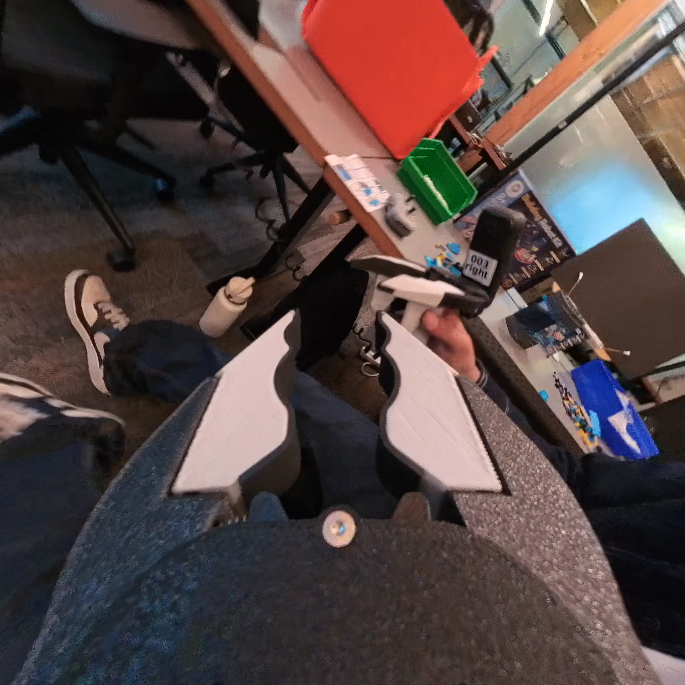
viewer distance to pixel (203, 246) - 113 centimeters
front-most of pixel (228, 137), pixel (650, 111) - pixel (228, 137)
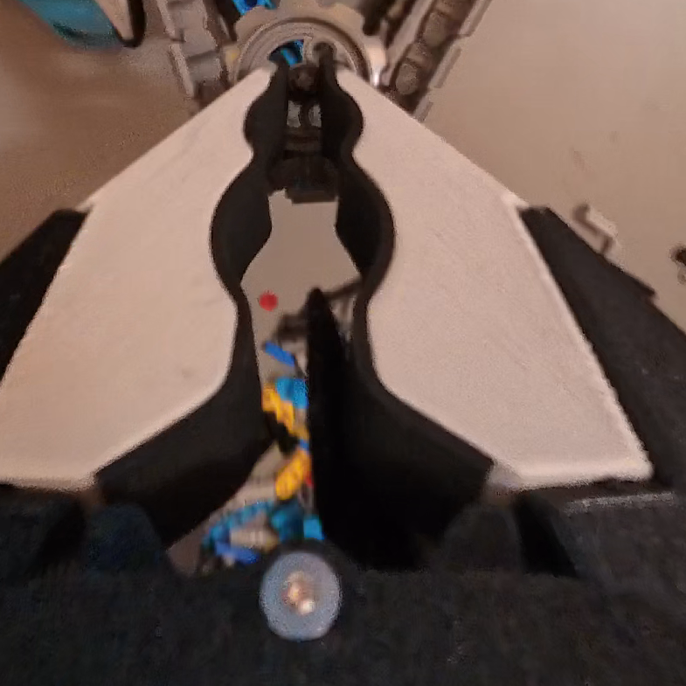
viewer distance to pixel (683, 561) - 7 centimeters
front-most of pixel (130, 70), pixel (392, 362) - pixel (392, 362)
